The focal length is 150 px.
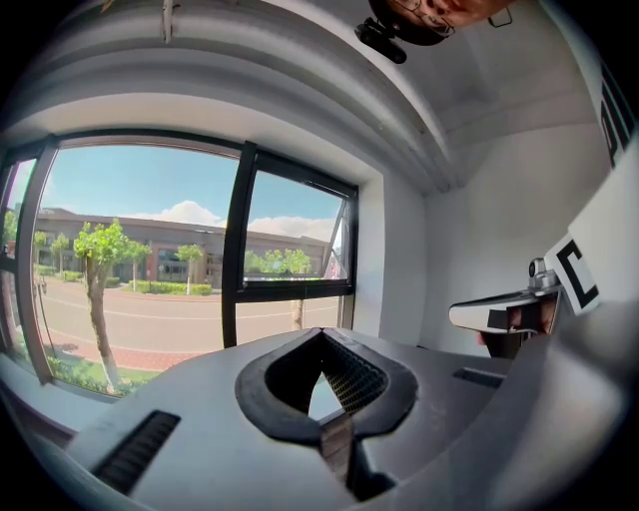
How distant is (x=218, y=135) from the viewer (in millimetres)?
637

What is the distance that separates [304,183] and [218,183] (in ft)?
1.874

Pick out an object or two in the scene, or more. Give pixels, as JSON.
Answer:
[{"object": "window", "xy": [139, 260]}]

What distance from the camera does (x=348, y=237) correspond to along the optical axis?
1237mm

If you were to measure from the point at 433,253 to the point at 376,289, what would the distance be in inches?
42.71

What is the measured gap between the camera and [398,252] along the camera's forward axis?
113.8 centimetres

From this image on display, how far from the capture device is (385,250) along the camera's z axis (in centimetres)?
101.8

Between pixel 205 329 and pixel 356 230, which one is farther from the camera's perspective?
pixel 356 230

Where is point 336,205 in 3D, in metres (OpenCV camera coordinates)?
(0.140, -0.438, 1.248)

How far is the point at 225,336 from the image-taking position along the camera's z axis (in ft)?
2.173

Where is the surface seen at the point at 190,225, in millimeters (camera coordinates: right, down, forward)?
(-705, -169, 660)

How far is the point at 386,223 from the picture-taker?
1.039m

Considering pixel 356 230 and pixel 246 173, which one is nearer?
pixel 246 173

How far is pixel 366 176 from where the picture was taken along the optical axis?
3.568 feet

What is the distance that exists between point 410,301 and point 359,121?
5.103 feet

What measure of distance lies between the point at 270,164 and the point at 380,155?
0.889 metres

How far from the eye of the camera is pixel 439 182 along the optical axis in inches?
51.17
